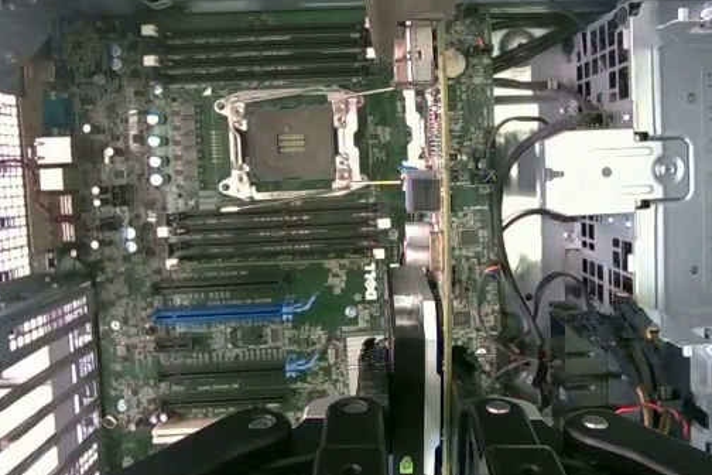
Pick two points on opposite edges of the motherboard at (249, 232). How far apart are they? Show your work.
Real size ≈ 29.3 cm
Edges: (66, 245), (489, 216)
Size in the image = √((489 − 66)² + (245 − 216)²) = 424 px
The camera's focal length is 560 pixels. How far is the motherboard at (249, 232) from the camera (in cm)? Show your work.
Depth = focal length × real size / size in the image = 560 × 29.3 / 424 = 38.7 cm
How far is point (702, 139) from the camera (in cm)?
32.0
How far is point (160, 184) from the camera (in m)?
0.383
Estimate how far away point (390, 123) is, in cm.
39.1
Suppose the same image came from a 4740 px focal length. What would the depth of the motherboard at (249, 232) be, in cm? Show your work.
Depth = focal length × real size / size in the image = 4740 × 29.3 / 424 = 327.6 cm
